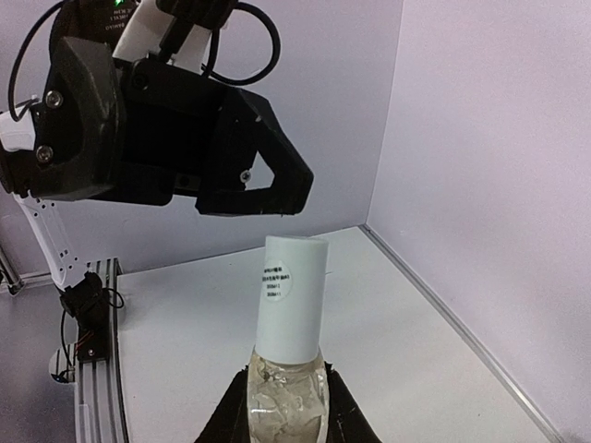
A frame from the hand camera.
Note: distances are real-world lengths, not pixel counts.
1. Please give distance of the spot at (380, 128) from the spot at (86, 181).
My estimate is 86.7 cm.
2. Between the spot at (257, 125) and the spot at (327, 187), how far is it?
76.3 cm or so.
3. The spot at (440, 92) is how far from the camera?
Looks like 63.0 cm.
